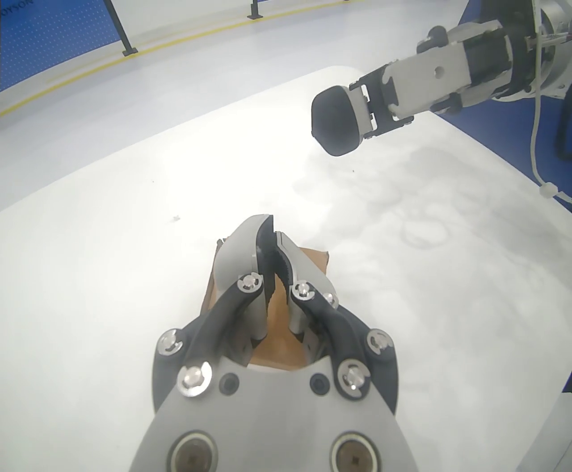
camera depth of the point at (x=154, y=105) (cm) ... 156.1
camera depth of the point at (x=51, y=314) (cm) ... 21.8
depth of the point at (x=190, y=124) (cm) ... 36.6
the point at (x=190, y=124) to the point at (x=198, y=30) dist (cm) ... 287.8
